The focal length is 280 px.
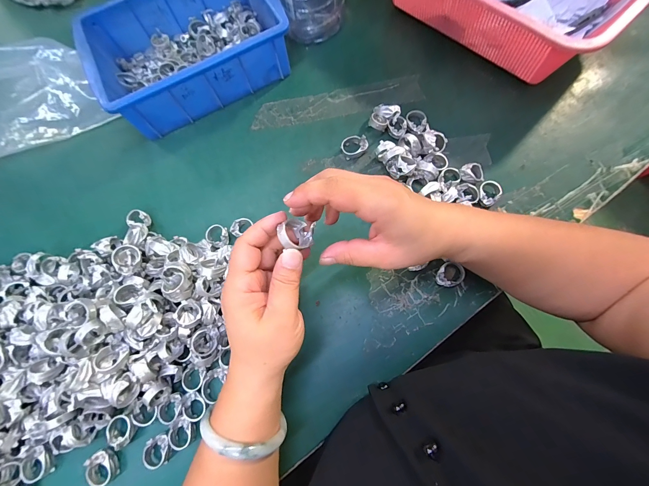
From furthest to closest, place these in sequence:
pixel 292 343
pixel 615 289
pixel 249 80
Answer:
pixel 249 80, pixel 615 289, pixel 292 343

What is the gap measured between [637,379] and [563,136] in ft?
0.973

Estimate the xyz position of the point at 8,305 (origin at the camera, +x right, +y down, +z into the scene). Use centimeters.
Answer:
(-33.9, 6.7, 30.3)

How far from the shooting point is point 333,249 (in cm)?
22.7

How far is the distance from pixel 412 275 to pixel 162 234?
0.299 m

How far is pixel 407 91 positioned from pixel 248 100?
21.9 centimetres

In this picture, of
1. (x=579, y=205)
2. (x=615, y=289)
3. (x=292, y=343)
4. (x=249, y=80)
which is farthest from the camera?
(x=249, y=80)

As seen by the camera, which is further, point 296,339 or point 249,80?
point 249,80

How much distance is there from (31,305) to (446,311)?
434 millimetres

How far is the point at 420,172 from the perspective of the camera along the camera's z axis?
326mm

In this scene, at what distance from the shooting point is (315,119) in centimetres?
37.7

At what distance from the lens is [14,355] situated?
0.284 metres

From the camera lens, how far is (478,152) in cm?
34.6

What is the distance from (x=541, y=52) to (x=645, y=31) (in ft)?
0.681

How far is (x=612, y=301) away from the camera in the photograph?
233 millimetres

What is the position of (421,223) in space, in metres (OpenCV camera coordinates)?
(0.069, -0.014, 0.201)

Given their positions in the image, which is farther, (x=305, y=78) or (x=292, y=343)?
(x=305, y=78)

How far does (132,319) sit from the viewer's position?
256 mm

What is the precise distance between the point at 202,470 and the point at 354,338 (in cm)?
16.5

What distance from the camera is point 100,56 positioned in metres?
0.367

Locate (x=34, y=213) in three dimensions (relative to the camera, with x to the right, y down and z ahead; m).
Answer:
(-0.374, -0.038, 0.365)

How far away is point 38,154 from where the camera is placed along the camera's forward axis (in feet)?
1.301

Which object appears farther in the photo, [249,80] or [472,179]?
[249,80]
